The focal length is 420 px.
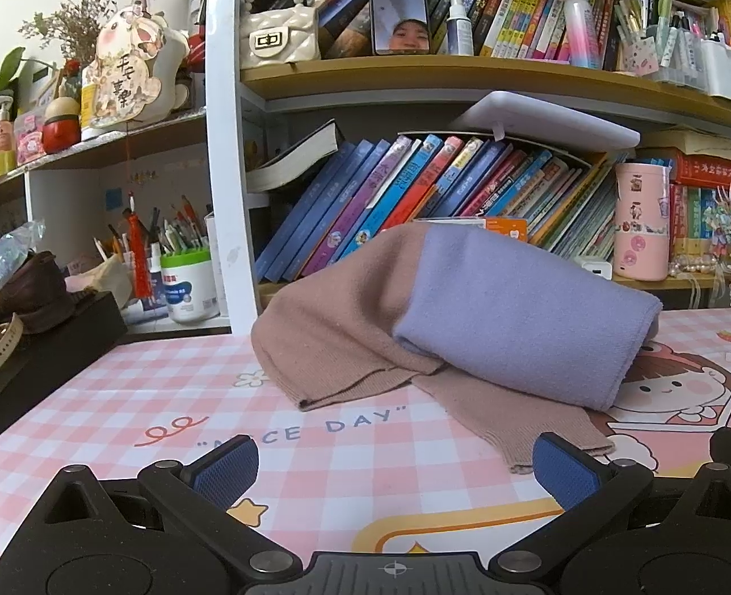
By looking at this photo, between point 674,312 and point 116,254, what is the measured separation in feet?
2.93

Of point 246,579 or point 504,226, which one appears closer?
point 246,579

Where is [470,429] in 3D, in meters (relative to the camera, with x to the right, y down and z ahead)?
(0.071, 0.089, 0.272)

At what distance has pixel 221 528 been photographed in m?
0.07

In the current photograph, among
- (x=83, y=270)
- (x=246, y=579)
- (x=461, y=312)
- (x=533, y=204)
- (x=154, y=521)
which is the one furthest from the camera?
(x=83, y=270)

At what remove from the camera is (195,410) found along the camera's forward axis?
334 millimetres

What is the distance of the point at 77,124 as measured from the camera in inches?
21.24

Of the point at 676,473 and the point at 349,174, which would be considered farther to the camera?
the point at 349,174

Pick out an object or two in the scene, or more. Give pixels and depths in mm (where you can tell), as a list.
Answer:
- pink checked desk mat [113,397]: 365 mm
- black box [28,363]
- pink ribbed cuff [508,425]: 268 mm

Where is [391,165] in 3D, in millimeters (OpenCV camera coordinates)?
(34, -182, 567)

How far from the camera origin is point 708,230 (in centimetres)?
55.3

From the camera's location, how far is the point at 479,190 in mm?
568

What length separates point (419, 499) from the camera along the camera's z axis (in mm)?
213

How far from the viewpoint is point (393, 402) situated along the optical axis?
32.6 cm

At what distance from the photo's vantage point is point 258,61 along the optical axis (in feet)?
1.55

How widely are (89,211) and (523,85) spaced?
0.83 metres

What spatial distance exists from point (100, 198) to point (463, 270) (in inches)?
32.02

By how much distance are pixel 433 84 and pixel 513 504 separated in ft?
1.79
